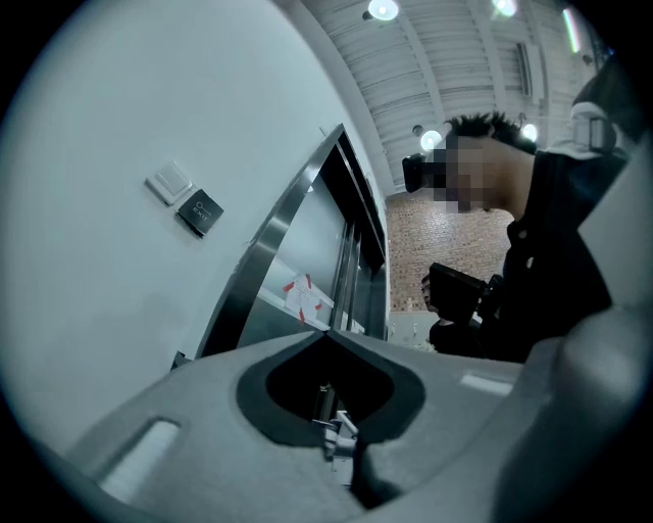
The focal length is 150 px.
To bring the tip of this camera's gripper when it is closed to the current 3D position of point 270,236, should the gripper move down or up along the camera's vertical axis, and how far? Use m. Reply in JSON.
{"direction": "up", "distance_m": 0.125}

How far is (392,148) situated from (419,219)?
2341mm

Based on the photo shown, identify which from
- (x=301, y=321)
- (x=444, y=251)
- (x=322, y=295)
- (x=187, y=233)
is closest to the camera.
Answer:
(x=187, y=233)

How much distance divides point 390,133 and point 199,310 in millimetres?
5277

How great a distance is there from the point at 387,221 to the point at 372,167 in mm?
1754

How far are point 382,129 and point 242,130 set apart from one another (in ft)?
15.53

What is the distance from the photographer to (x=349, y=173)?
1.40m

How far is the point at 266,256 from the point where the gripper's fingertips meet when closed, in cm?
37.8

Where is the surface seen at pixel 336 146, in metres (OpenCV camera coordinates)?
(0.083, -1.026, 1.213)

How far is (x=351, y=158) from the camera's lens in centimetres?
176.0

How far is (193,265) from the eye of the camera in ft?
0.94

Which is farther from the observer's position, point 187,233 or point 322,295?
point 322,295

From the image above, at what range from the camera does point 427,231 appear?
302.3cm

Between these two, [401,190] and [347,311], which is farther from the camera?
[401,190]

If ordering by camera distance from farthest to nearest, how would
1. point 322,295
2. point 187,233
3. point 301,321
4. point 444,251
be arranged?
point 444,251, point 322,295, point 301,321, point 187,233

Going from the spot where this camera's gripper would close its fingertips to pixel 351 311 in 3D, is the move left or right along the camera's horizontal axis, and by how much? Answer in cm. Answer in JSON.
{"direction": "right", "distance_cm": 21.1}

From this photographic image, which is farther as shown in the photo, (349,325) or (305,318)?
(349,325)

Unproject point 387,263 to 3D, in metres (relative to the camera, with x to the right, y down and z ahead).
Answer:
(1.050, 0.060, 2.580)

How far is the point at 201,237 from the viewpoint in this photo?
0.31 metres

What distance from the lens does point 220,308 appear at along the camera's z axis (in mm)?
297

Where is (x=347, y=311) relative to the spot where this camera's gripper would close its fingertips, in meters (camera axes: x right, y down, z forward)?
(0.175, 0.408, 1.222)

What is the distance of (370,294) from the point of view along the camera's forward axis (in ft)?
7.16

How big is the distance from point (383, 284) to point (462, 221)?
2521 mm

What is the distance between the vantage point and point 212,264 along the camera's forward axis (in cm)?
33.0

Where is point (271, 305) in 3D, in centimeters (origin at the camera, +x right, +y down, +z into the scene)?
(-26.1, 22.0, 69.1)

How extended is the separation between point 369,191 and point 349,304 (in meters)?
1.65

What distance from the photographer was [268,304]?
67.4 centimetres
